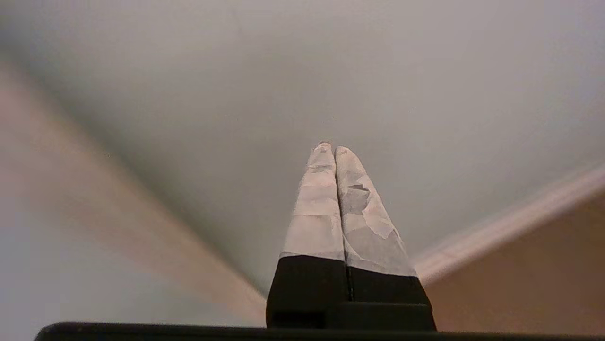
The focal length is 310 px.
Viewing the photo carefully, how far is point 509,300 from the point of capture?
2.406ft

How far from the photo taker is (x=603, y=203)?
1.944 ft

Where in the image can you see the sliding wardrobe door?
(330,71)

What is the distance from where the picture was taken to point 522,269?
2.353 ft

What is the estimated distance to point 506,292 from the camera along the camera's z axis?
73.6cm
